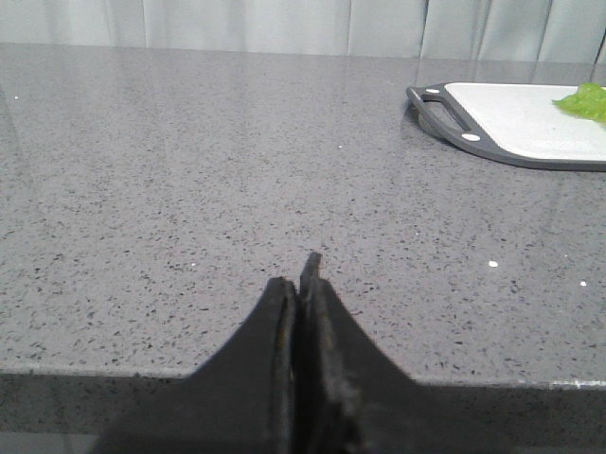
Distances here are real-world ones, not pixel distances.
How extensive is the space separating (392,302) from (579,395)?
0.264ft

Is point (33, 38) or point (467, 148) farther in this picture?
point (33, 38)

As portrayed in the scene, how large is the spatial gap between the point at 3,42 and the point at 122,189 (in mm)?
598

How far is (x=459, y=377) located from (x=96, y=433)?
154mm

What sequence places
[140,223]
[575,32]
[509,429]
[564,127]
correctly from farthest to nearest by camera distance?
[575,32]
[564,127]
[140,223]
[509,429]

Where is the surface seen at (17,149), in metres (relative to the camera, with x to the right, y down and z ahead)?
(-0.221, -0.043, 0.362)

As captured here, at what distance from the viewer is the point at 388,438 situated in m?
0.056

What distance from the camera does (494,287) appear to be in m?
0.231

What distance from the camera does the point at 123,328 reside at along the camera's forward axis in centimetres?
19.9

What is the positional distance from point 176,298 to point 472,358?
0.132 metres

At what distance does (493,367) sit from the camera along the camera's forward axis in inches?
7.33

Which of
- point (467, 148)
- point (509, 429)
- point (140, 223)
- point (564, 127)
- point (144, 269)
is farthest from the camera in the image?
point (564, 127)

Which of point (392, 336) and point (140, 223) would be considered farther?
point (140, 223)

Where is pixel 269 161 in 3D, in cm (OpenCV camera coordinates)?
(-2.7, -3.5, 35.9)

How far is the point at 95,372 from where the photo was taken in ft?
0.588

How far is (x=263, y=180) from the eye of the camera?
33.0 centimetres

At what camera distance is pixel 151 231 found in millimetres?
266

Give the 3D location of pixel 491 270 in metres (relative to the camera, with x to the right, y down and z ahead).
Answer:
(0.098, 0.033, 0.243)

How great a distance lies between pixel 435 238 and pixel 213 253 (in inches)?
4.95

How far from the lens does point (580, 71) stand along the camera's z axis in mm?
682

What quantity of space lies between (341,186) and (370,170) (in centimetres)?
3.7

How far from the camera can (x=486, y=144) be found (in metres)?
0.388

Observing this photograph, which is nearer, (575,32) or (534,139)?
(534,139)
